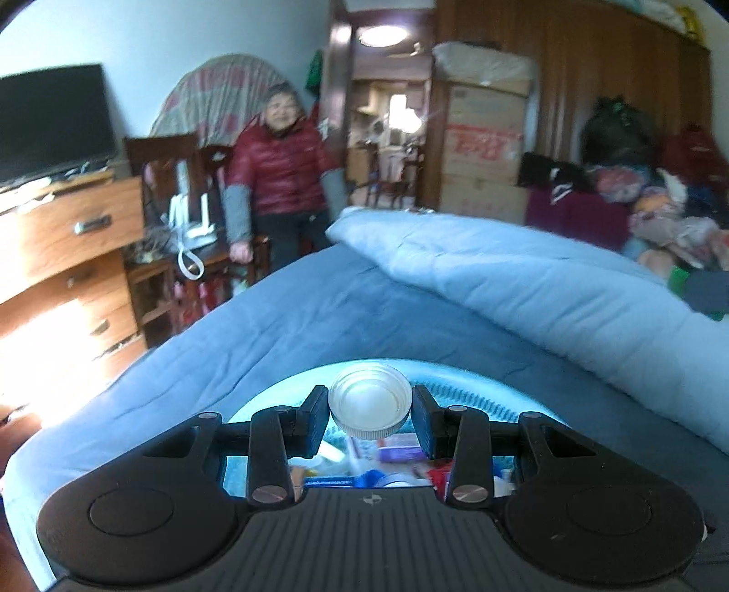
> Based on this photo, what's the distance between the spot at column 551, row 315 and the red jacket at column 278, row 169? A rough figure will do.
133 cm
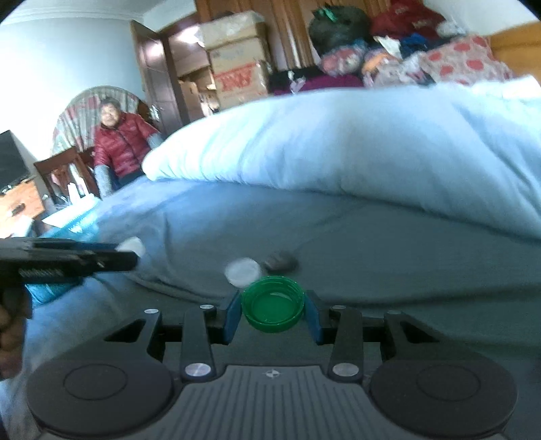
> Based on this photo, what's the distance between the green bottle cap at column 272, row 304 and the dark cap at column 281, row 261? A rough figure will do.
17 cm
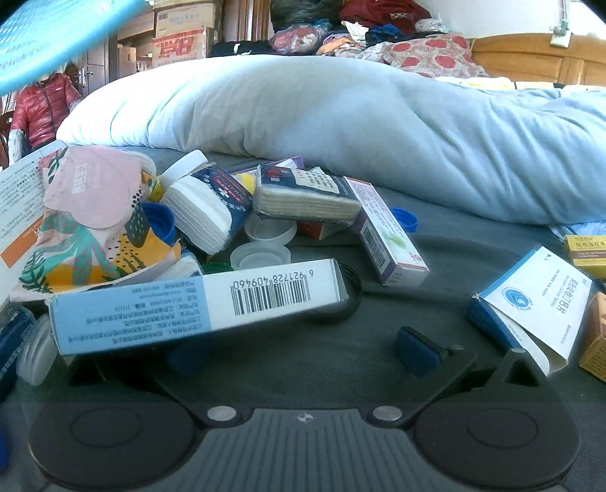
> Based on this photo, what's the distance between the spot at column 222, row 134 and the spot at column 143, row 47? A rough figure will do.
332 cm
